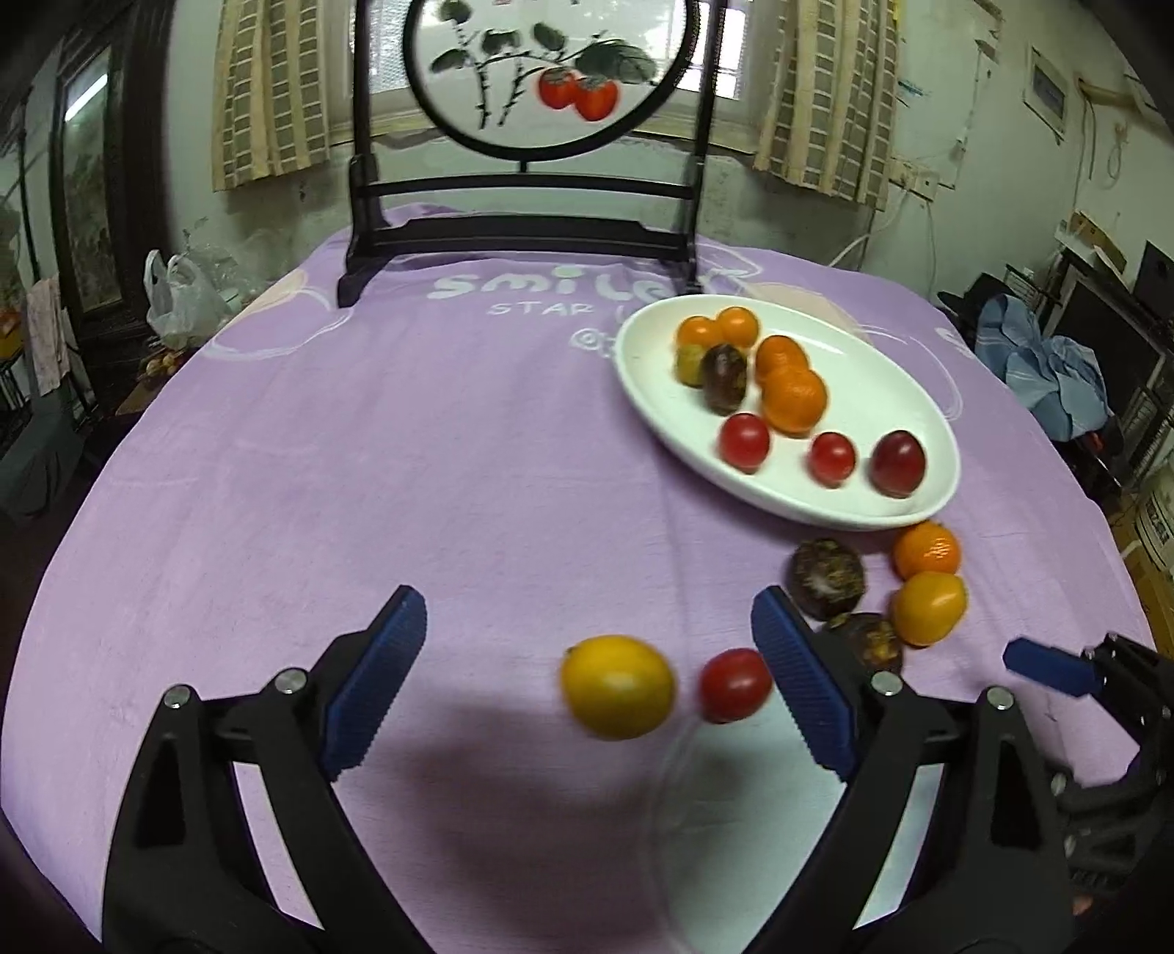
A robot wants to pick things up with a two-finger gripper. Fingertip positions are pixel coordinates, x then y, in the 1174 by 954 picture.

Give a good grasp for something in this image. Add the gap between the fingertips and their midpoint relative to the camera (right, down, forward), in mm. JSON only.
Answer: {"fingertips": [[862, 451], [938, 529]], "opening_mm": 74, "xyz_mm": [199, 14, 235]}

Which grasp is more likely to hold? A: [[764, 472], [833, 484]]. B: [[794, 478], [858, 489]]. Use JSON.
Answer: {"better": "B", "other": "finger_hits_object"}

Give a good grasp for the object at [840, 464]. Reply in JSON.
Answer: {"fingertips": [[788, 449], [857, 497]]}

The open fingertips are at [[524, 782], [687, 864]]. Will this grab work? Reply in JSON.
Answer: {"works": false, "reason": "misses"}

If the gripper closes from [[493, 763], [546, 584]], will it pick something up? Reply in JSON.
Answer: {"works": false, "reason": "misses"}

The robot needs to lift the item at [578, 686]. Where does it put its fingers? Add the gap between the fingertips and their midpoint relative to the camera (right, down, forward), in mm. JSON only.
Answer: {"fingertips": [[536, 655], [689, 732]], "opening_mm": 66, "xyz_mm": [10, 85, 152]}

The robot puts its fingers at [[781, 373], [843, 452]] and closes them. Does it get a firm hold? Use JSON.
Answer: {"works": false, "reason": "blocked"}

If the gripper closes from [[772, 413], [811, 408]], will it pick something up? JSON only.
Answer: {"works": false, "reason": "too_narrow"}

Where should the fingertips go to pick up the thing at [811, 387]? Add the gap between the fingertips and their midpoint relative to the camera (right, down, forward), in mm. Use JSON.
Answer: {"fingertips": [[744, 399], [829, 413]], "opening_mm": 65, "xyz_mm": [133, -40, 274]}

